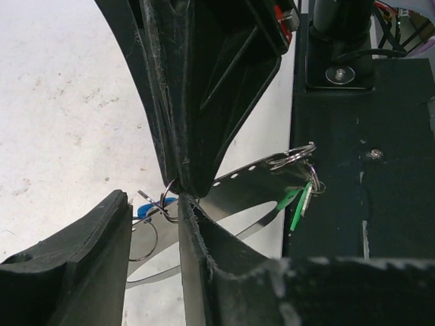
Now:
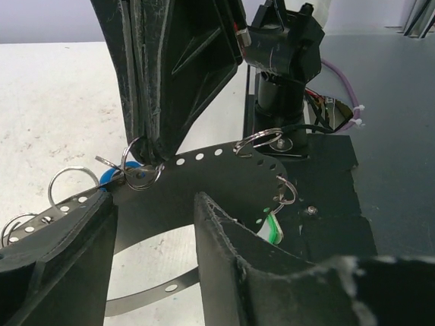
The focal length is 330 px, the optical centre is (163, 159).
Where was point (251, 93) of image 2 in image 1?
[304, 12]
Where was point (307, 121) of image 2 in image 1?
[373, 44]
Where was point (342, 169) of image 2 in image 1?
[416, 102]
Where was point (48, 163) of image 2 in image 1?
[83, 110]
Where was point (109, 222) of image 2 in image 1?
on the gripper
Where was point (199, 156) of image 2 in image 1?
moved
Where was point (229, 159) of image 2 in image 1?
moved
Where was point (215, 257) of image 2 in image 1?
on the gripper
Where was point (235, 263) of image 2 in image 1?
on the gripper
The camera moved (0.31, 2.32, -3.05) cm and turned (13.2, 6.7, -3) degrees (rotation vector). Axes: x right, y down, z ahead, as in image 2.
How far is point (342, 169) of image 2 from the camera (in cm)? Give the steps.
Match in image 1: (416, 102)
Lens distortion: small
Corrected for the turn = (416, 102) rotated by (-13.2, -6.7, 3) degrees = (358, 191)
Disparity in y = 191 - 169 = 22 px
Pixels from centre = 191 - 159 = 32 px
Depth = (focal length × move down - pixels from centre × move ahead) / disparity = (330 × 2.32 - 32 × (-3.05)) / 22 = (765.6 - (-97.6)) / 22 = 863.2 / 22 = 39.2 cm
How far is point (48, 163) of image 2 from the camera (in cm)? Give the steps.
Match in image 1: (83, 110)
Lens distortion: small
Corrected for the turn = (83, 110) rotated by (-13.2, -6.7, 3) degrees = (42, 181)
Disparity in y = 181 - 163 = 18 px
Pixels from centre = 181 - 159 = 22 px
Depth = (focal length × move down - pixels from centre × move ahead) / disparity = (330 × 2.32 - 22 × (-3.05)) / 18 = (765.6 - (-67.1)) / 18 = 832.7 / 18 = 46.3 cm
